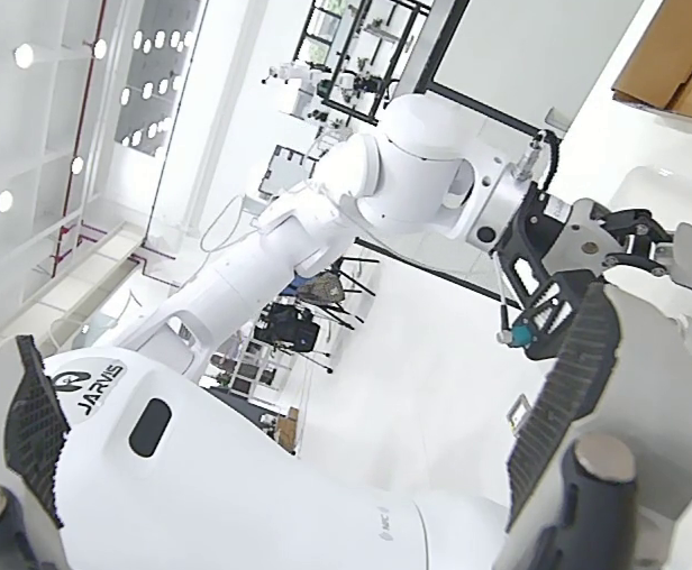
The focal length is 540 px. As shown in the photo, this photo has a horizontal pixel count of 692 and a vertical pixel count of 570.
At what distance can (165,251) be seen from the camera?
6694 millimetres

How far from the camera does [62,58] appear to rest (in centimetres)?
539.0

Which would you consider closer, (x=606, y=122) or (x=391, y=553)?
(x=391, y=553)

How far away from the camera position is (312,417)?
474.6 cm

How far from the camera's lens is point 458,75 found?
1038mm

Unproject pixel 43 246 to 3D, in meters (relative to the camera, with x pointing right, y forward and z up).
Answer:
(-3.617, 6.172, 0.441)

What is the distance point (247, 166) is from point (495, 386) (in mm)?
4816

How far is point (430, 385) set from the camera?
3.172 m

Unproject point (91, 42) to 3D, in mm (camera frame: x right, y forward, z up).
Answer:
(-2851, 5857, 2665)

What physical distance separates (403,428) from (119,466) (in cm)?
307.3

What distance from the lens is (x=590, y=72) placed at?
1047 millimetres

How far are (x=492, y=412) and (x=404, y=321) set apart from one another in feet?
5.481

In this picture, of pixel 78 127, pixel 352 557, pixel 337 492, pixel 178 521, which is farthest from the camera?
pixel 78 127

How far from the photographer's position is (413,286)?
4.053 metres

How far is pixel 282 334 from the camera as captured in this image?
4096mm

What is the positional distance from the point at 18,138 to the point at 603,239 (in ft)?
19.920

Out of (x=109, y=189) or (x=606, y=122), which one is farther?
(x=109, y=189)

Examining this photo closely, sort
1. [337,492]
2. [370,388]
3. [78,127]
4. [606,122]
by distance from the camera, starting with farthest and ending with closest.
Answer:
[78,127] → [370,388] → [606,122] → [337,492]

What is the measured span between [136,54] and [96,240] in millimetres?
2281

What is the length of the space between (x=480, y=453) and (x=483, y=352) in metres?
0.524

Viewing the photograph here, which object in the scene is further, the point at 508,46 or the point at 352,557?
the point at 508,46

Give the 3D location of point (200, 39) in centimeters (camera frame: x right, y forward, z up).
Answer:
(-171.9, 613.8, 277.4)

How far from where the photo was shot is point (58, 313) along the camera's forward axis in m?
6.056
